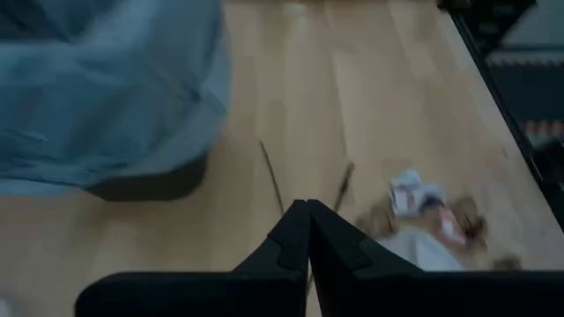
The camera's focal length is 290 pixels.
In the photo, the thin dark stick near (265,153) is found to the left of the gripper.
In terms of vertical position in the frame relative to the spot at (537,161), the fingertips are further down.
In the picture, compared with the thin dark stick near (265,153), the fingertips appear lower.
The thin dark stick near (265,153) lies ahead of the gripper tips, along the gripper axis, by 11.0 in.
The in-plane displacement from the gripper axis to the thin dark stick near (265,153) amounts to 1.5 in to the left and 2.8 in down.
